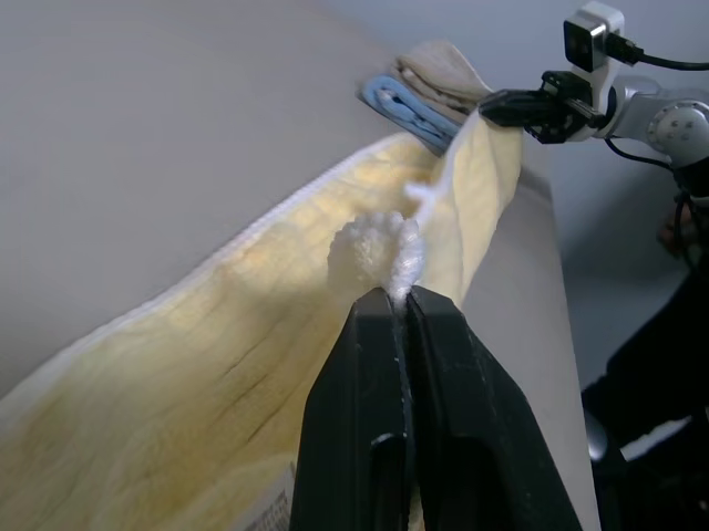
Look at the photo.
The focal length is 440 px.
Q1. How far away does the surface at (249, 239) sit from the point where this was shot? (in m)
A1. 0.23 m

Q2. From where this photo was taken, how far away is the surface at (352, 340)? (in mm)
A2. 71 mm

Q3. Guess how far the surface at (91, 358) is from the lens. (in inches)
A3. 6 in

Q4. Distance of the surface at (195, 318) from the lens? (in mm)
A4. 184 mm

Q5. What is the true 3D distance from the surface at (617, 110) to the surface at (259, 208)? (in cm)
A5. 36 cm

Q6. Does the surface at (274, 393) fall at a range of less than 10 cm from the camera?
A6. nope

